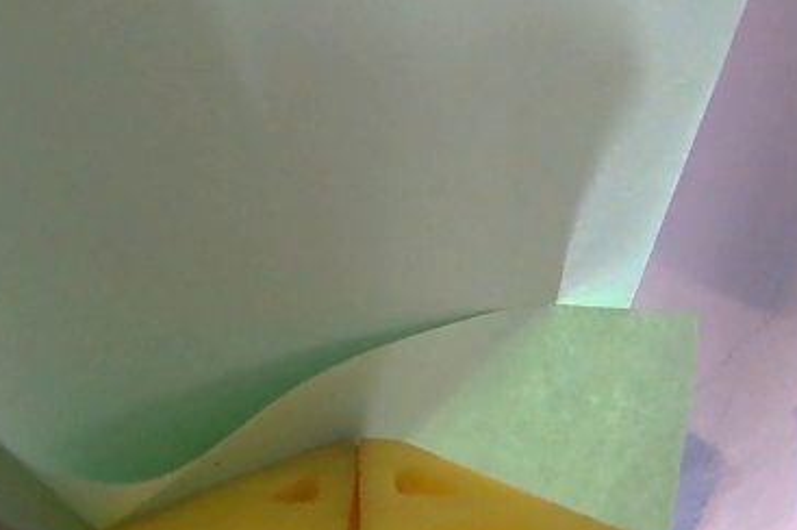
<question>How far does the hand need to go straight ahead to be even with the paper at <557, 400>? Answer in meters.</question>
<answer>0.018 meters</answer>
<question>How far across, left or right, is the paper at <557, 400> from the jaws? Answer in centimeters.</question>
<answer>Right 2.7 centimeters</answer>
